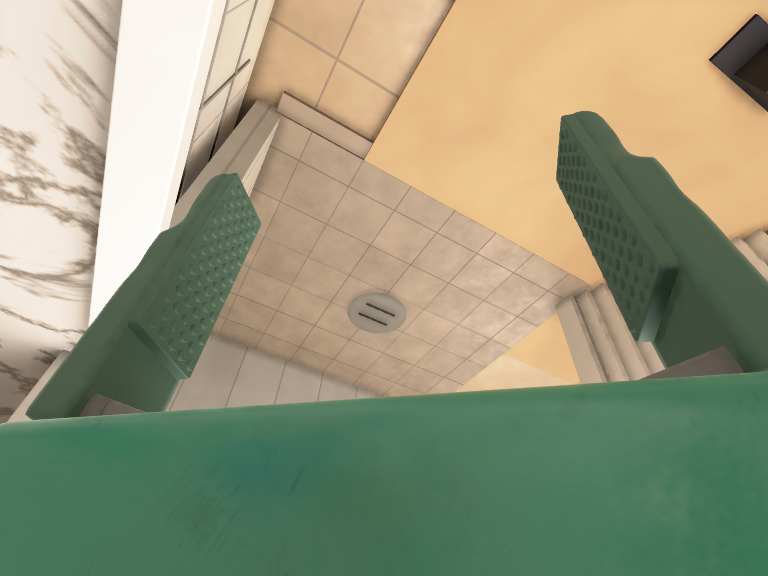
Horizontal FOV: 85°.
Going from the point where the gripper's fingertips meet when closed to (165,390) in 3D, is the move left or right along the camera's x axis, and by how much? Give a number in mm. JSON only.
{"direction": "left", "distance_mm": 57}

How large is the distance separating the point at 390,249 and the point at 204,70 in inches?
51.12

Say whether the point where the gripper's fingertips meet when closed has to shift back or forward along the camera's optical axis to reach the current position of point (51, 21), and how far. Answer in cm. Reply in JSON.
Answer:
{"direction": "forward", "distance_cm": 15.3}

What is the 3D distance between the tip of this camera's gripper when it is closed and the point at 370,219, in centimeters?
137.6

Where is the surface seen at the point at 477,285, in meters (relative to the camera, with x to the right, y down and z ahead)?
(0.377, -0.010, 1.689)

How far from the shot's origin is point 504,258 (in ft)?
5.208

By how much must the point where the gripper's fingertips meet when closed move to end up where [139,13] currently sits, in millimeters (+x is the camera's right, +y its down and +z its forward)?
(-156, -134, 120)

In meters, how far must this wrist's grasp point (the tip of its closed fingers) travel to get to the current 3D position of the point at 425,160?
1.260

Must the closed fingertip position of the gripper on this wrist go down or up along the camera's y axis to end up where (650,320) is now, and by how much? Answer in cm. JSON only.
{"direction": "down", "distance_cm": 4.4}

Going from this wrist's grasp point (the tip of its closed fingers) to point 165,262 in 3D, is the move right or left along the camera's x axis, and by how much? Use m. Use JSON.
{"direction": "left", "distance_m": 0.060}

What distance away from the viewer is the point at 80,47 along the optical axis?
1.000 ft

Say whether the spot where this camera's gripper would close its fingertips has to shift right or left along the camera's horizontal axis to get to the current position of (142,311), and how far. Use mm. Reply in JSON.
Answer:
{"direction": "left", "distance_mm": 59}

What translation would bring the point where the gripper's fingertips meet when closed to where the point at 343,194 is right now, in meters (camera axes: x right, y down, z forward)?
(-0.142, -0.283, 1.296)

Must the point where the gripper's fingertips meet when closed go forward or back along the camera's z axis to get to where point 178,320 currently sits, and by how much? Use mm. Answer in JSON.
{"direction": "back", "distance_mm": 36}

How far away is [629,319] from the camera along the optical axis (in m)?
0.090

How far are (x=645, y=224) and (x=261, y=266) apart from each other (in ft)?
5.553

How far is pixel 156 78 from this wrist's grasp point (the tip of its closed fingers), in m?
0.241

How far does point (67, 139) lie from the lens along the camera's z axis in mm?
354

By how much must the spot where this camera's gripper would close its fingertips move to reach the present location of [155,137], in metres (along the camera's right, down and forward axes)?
(-0.176, -0.076, 0.176)

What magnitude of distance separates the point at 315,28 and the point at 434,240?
76.7cm
